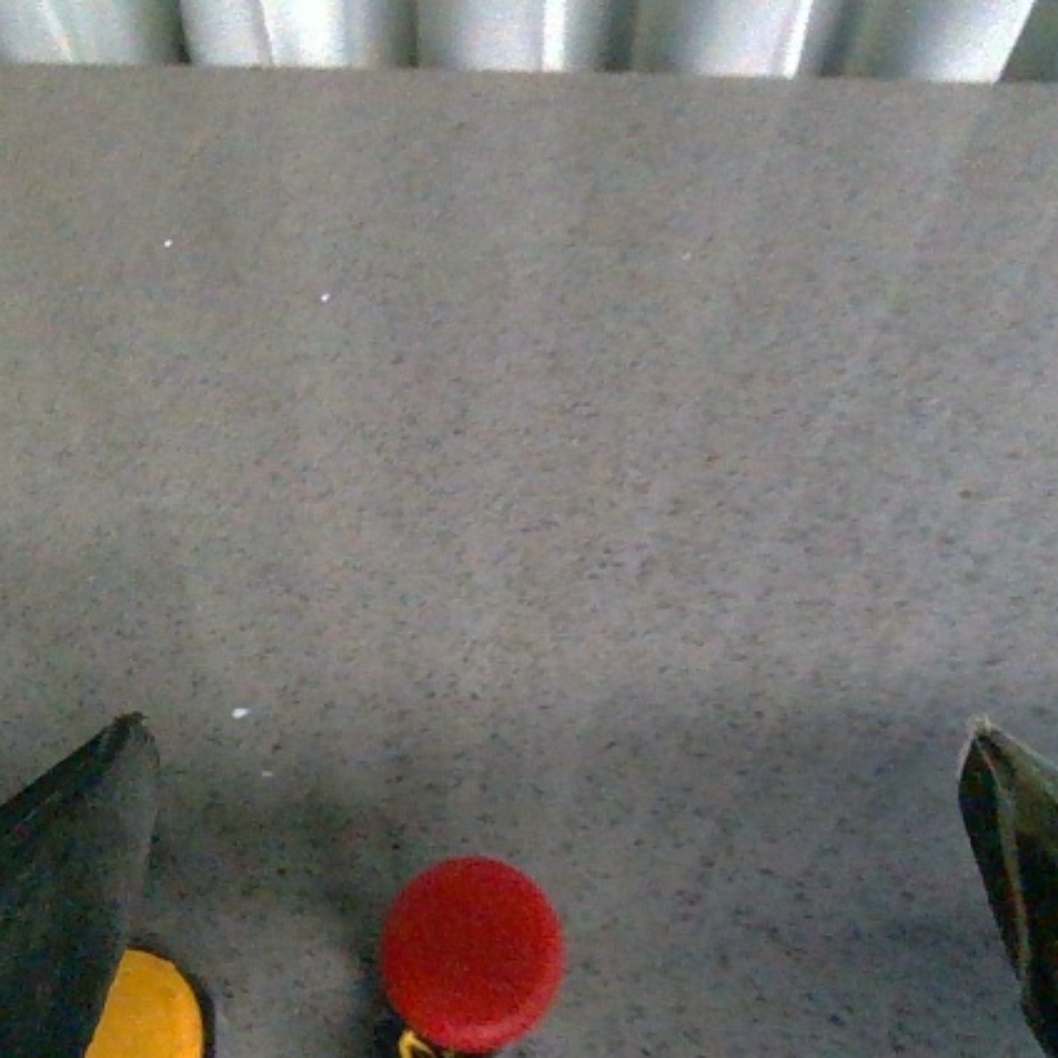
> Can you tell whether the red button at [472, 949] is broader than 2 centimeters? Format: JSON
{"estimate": true}
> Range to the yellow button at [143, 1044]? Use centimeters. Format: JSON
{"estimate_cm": 19.1}
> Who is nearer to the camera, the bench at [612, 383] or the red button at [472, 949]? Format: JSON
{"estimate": "red button"}
